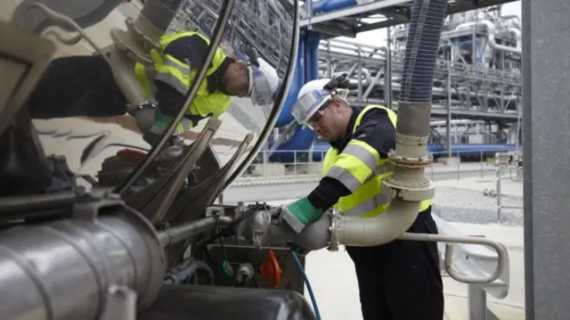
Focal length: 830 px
Check whether the width of the green work glove at (300, 214) is under 0.9 feet. Yes or no?
Answer: Yes.
Guess how far the white hard hat at (314, 100) is from the lens. Reply in plain English.
Answer: From where the picture was taken, the white hard hat at (314, 100) is about 13.8 feet away.
depth from camera for the green work glove at (300, 214)
Reply in plain English.
Answer: The depth of the green work glove at (300, 214) is 11.6 feet.
